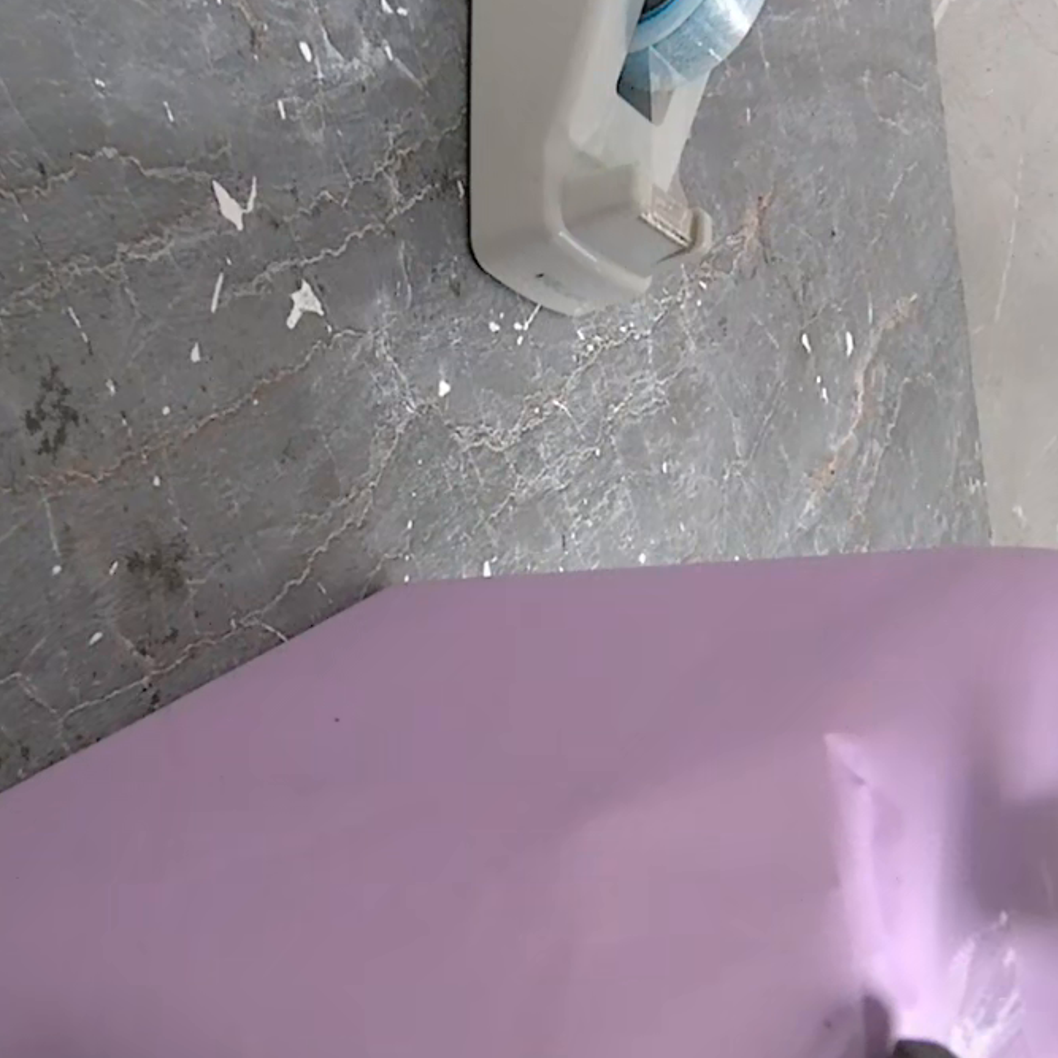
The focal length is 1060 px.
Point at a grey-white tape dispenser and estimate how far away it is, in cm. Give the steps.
Position in the image: (592, 61)
Edge pixels: (468, 30), (744, 38)
Span in the image = sqrt((744 - 468)^2 + (38 - 30)^2) = 276 px
Actual span ≈ 6.7 cm
Distance from the camera = focal length * actual span / span in the image = 1060 * 6.7 / 276 = 25.7 cm
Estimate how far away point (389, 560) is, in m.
0.239
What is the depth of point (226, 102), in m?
0.212
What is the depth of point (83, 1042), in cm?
9.8
